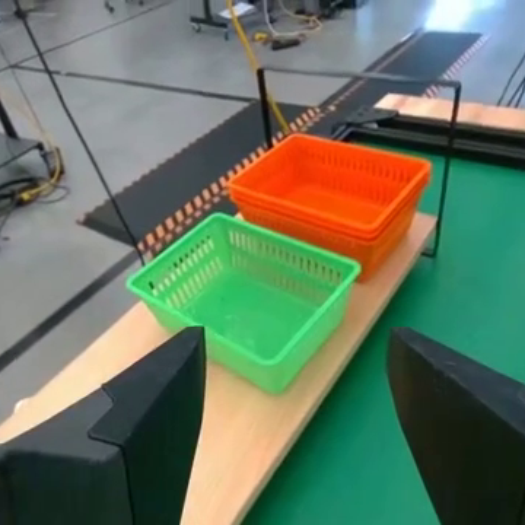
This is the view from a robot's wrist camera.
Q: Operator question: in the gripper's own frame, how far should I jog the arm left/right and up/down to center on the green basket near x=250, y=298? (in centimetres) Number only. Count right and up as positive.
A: [-1.4, -11.5]
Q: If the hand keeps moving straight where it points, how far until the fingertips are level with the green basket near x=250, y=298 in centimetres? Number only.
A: 29.1
